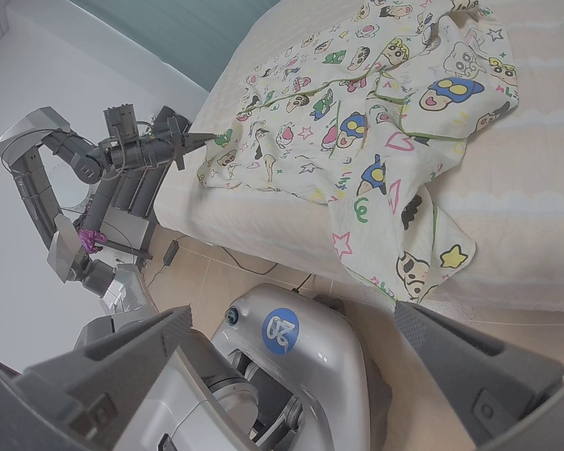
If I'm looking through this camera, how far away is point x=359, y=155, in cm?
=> 20.8
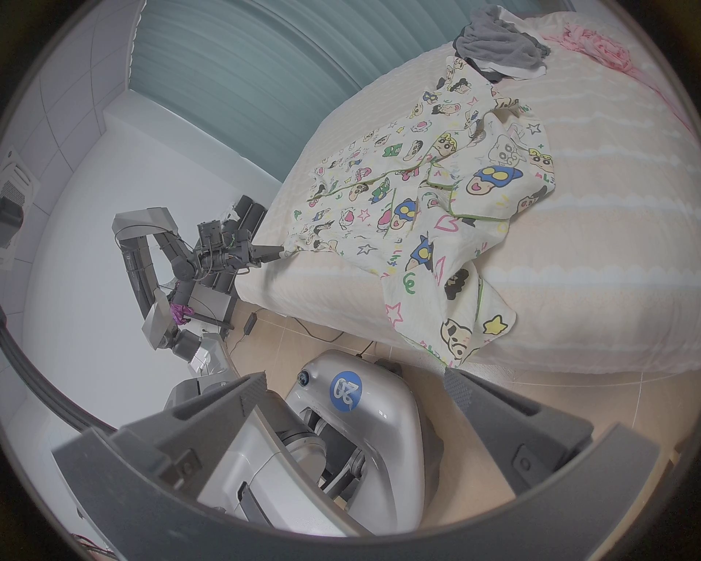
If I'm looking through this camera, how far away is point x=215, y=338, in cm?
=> 48.0
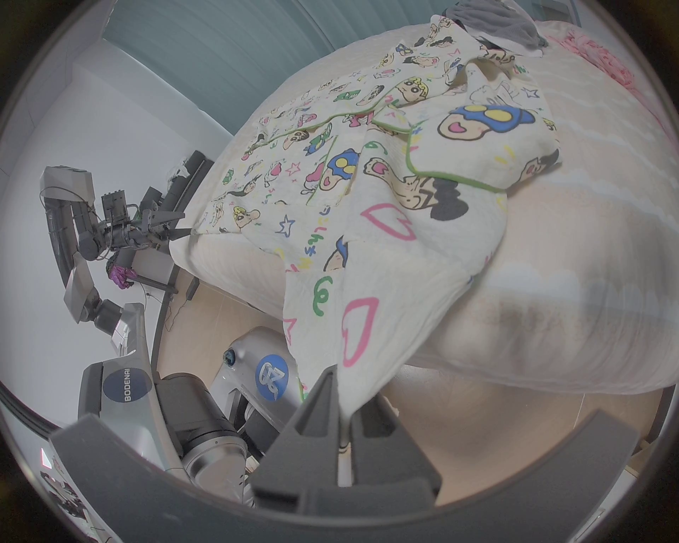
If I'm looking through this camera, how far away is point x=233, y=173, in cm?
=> 35.0
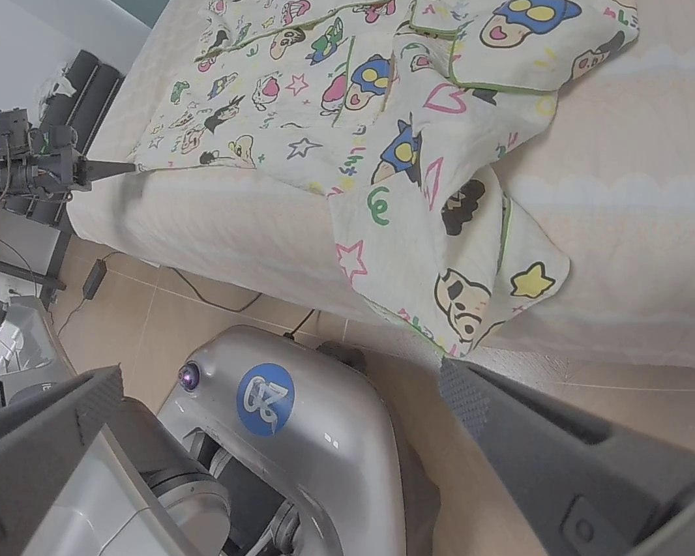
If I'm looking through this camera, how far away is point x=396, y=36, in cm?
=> 20.7
